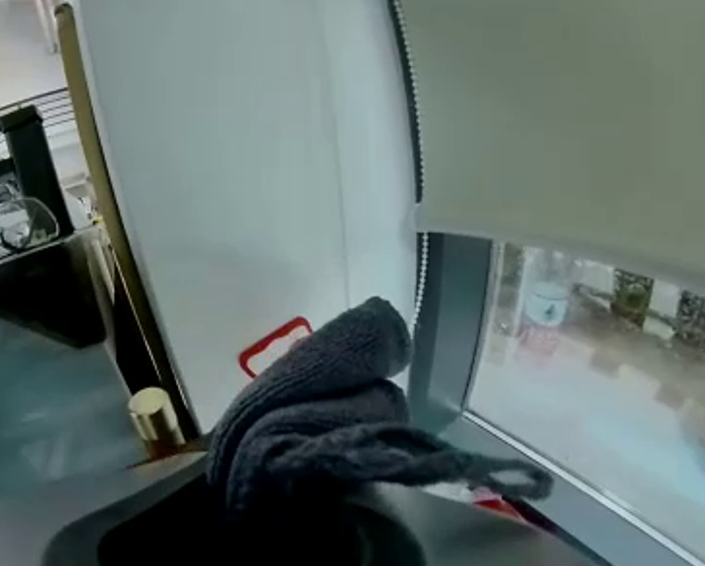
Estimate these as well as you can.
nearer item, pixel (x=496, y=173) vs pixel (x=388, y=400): pixel (x=388, y=400)
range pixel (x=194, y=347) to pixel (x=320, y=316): 105 millimeters
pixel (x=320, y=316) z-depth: 239 millimeters
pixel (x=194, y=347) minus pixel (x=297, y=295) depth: -50 millimeters
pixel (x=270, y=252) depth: 194 millimeters
